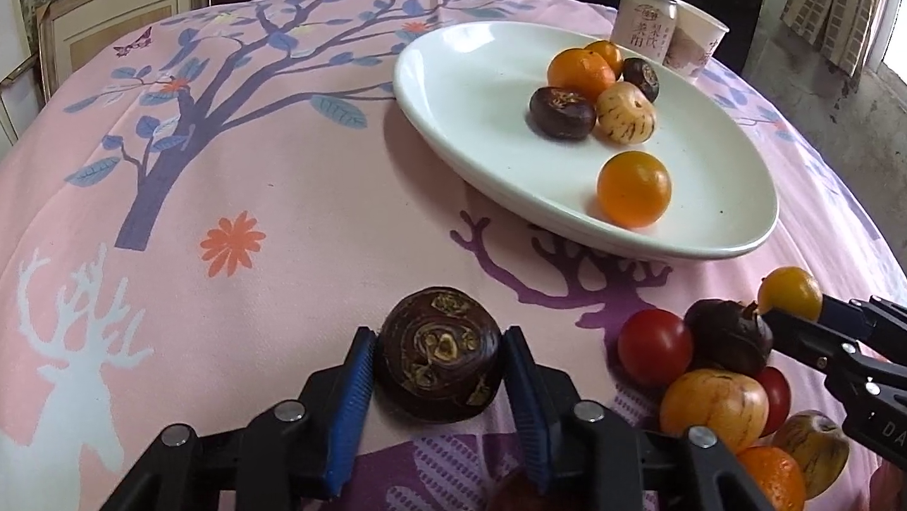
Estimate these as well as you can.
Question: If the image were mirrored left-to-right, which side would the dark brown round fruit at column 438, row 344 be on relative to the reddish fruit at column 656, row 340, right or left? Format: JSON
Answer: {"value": "right"}

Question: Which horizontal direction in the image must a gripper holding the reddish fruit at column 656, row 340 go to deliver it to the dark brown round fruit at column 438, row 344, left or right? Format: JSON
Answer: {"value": "left"}

